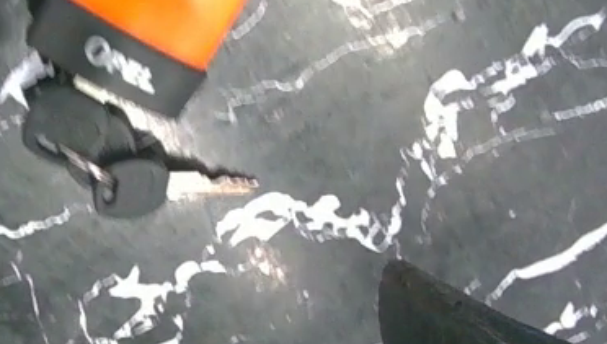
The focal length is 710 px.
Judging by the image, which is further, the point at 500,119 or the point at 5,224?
the point at 500,119

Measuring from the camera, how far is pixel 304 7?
0.672 feet

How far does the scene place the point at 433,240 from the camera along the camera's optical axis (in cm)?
26.9

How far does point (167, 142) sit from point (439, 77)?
88 mm

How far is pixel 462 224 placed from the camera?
0.880ft

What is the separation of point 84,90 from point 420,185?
12.3 cm

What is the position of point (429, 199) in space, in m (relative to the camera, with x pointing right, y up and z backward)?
(0.043, -0.010, -0.258)

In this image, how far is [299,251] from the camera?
0.255 metres

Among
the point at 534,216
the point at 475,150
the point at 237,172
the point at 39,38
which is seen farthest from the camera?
the point at 534,216

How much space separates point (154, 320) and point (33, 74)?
0.347 ft

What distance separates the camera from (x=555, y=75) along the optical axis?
9.58 inches

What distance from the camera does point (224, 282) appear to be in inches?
9.95

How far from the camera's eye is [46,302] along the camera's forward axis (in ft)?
0.775

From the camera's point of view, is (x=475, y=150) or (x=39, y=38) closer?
(x=39, y=38)

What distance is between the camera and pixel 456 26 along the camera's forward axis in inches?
8.76

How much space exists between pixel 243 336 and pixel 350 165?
82mm

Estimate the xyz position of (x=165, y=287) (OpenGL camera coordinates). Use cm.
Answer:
(-4.9, -4.1, -24.7)

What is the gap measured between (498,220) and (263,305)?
0.092 m

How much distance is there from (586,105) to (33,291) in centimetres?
19.8

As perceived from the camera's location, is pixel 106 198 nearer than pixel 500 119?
Yes

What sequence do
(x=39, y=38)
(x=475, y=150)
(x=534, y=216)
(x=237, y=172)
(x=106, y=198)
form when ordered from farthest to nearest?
(x=534, y=216), (x=475, y=150), (x=237, y=172), (x=106, y=198), (x=39, y=38)

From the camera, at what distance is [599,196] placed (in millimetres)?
279

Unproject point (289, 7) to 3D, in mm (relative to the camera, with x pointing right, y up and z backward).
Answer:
(-5, 47, -204)
